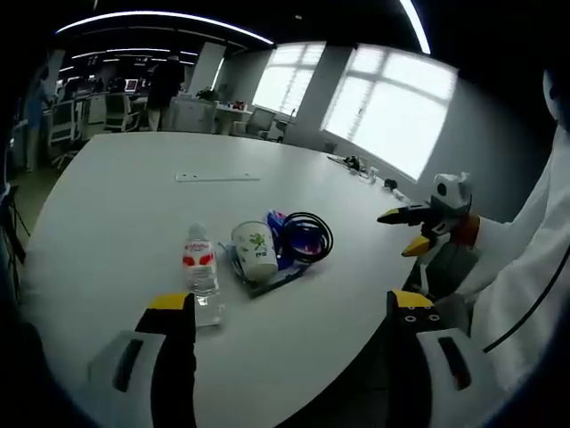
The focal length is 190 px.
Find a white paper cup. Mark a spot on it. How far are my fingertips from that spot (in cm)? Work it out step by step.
Where the fingertips would meet: pixel (287, 284), depth ≈ 12.4 cm
White paper cup: pixel (252, 236), depth ≈ 28.5 cm
Forward = object depth − fingertip depth = 28.5 − 12.4 = 16.1 cm
Right of the fingertips ≈ -5.7 cm
Down from the fingertips ≈ -1.2 cm
Straight-line distance = √(forward² + right² + down²) = √(16.1² + (-5.7)² + (-1.2)²) = 17.1 cm
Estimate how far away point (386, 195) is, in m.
1.232
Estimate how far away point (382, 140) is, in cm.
219.6
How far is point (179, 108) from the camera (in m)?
1.226
